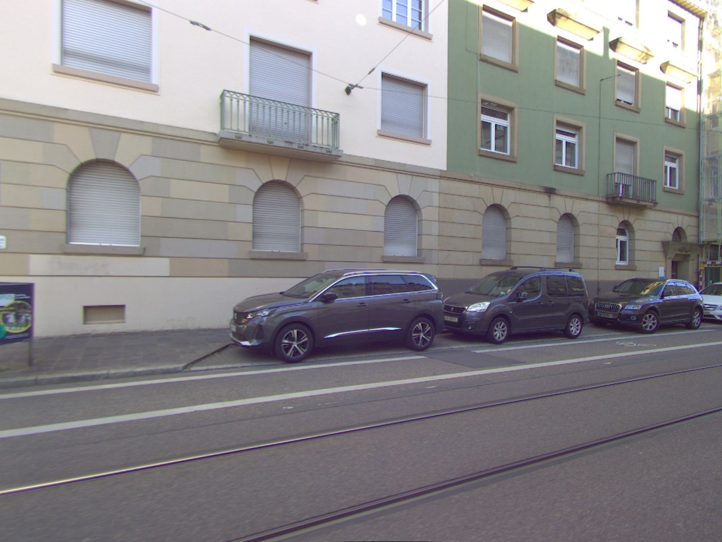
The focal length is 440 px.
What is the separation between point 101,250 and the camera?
10318mm

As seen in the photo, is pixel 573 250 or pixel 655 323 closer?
pixel 655 323

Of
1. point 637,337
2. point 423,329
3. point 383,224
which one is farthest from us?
point 383,224

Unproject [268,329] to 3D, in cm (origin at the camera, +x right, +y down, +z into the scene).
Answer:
(-164, 100, 804)

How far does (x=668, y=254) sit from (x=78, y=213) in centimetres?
2404

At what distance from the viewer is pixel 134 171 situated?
10.5 meters

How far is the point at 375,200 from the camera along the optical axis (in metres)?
13.4

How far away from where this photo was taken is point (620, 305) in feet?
42.9

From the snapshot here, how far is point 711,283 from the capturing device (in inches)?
828

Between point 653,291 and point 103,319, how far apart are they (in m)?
15.4

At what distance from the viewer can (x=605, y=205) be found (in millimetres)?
18501

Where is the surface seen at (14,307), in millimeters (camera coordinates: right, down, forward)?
(-5184, 524, 7013)

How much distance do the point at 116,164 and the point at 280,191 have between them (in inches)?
151

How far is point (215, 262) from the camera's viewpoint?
37.2ft

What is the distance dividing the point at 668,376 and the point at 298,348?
20.2 feet

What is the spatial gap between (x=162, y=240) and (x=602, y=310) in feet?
41.3

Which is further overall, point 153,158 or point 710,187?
point 710,187

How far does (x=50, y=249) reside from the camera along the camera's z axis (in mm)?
9874

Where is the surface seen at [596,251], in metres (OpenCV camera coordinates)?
(10.02, -0.81, 18.26)

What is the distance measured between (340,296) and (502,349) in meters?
3.62

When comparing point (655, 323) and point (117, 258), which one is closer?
point (117, 258)

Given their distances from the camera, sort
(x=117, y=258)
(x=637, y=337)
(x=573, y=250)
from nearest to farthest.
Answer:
(x=117, y=258), (x=637, y=337), (x=573, y=250)

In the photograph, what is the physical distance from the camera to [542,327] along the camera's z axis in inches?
450
